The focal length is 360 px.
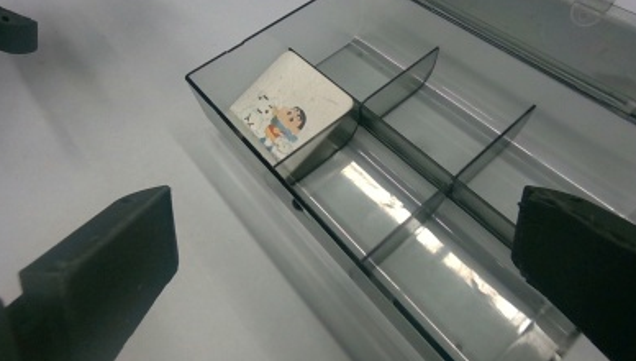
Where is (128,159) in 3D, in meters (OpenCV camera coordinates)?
(-0.112, -0.012, 0.208)

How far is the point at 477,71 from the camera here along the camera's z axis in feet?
0.713

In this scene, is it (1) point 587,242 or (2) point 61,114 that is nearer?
(1) point 587,242

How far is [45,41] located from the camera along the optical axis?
0.895 feet

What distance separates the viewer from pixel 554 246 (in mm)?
78

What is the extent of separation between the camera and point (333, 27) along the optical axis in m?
0.218

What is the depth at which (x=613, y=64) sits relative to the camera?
0.692 feet

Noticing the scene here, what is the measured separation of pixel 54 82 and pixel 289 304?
233mm

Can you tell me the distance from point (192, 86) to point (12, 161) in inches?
5.52

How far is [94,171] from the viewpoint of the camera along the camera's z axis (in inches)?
8.11

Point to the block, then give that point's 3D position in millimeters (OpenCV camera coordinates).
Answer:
(294, 104), at (-13, -40, 189)

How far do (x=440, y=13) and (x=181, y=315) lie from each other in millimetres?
196

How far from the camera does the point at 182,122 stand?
0.719ft

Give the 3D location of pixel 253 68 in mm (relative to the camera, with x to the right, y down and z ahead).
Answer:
(-36, -62, 196)

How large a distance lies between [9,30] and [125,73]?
77 mm

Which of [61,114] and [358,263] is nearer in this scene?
[358,263]

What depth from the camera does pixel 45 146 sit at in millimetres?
219

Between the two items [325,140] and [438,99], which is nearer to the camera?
[325,140]
